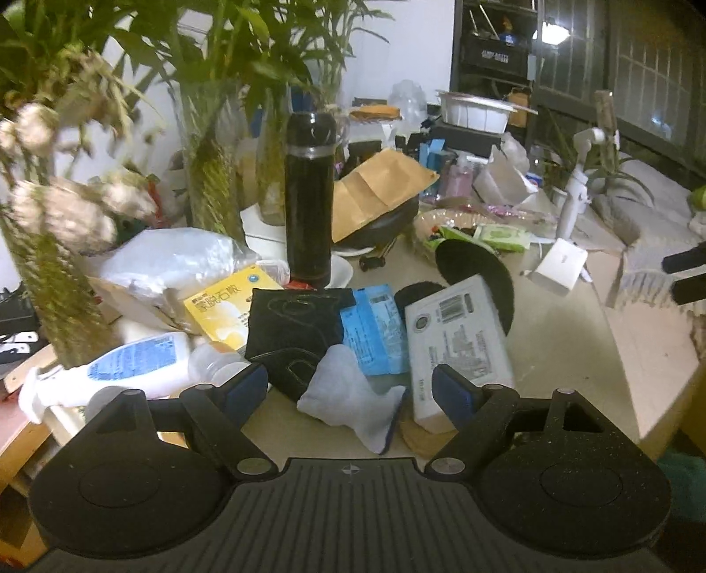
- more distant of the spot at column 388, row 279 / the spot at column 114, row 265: the spot at column 388, row 279
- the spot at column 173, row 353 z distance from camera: 11 inches
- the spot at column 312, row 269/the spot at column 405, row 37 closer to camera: the spot at column 312, row 269
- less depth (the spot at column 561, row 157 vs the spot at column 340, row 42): the spot at column 340, row 42
